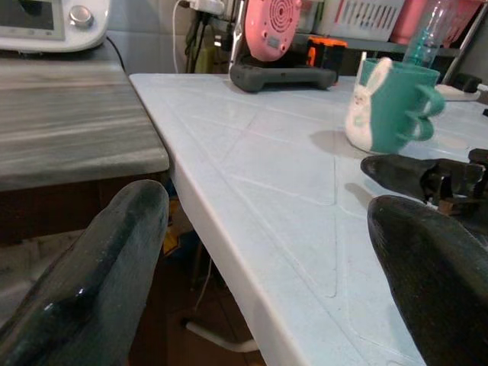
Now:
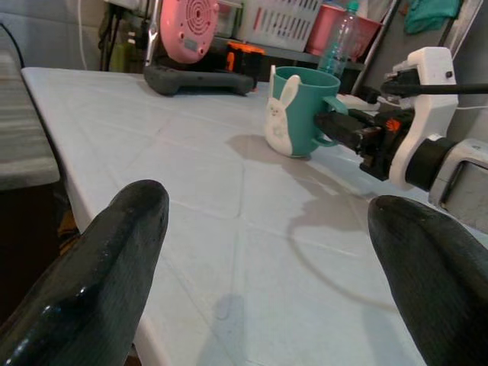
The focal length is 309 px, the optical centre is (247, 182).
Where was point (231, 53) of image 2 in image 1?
[312, 48]
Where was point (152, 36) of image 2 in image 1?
[236, 37]
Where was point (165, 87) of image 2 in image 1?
[251, 84]
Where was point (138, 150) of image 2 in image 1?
[233, 142]
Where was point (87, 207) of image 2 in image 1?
[197, 193]
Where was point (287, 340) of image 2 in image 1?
[399, 324]
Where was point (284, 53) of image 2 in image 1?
[366, 45]
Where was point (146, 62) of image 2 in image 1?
[230, 62]
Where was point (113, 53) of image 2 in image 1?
[199, 57]
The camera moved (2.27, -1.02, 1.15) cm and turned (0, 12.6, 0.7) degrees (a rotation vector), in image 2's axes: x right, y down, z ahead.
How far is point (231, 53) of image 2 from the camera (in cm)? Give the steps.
Same point in image 1: (312, 48)
Lens distortion: small
With the camera's turn undone = (312, 48) rotated by (0, -12.6, -0.7) degrees = (242, 50)
Disparity in x = 242 - 231 = 11 px
Pixels from centre = 242 - 247 = -5 px
Depth = (focal length * move right - pixels from centre * move ahead) / disparity = (309 * 2.27 - (-5) * 1.15) / 11 = (701.43 - (-5.75)) / 11 = 707.18 / 11 = 64.3 cm
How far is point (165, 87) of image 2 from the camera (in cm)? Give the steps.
Same point in image 1: (251, 84)
Lens distortion: small
With the camera's turn undone = (251, 84) rotated by (0, -12.6, -0.7) degrees = (181, 82)
Disparity in x = 181 - 165 = 16 px
Pixels from centre = 181 - 247 = -66 px
Depth = (focal length * move right - pixels from centre * move ahead) / disparity = (309 * 2.27 - (-66) * 1.15) / 16 = (701.43 - (-75.9)) / 16 = 777.33 / 16 = 48.6 cm
